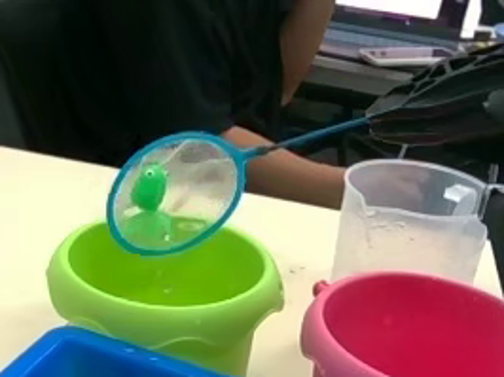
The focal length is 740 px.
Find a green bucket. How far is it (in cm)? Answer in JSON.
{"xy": [190, 323], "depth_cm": 33.6}
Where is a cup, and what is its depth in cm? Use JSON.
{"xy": [383, 232], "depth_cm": 36.8}
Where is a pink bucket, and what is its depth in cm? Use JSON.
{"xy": [414, 326], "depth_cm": 35.3}
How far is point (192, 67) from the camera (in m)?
0.867
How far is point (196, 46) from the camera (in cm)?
87.0
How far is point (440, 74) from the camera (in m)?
0.332
